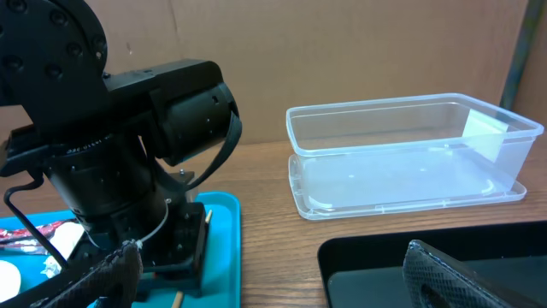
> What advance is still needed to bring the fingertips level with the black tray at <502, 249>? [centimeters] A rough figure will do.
16 centimeters
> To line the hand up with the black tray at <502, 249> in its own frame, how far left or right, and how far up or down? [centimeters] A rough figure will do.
right by 25 centimeters and down by 15 centimeters
